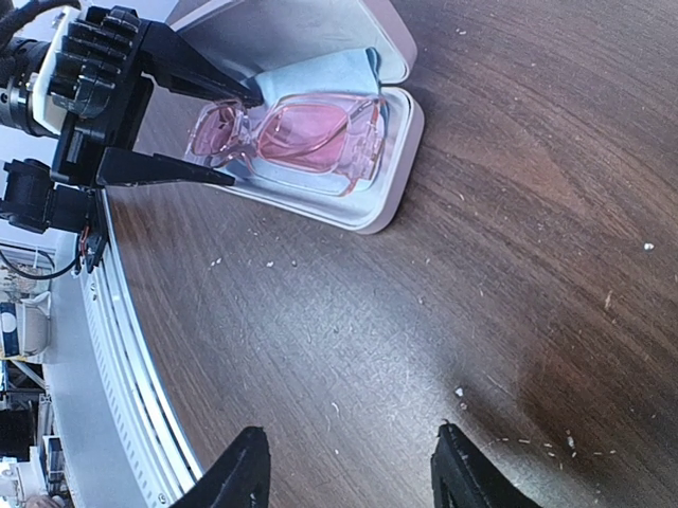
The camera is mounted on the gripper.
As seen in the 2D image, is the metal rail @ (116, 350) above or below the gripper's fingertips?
Above.
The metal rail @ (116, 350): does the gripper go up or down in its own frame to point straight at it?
Down.
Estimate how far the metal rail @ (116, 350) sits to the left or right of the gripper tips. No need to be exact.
10 inches to the left.
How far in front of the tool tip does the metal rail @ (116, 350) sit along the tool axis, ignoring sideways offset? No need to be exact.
~7 inches.
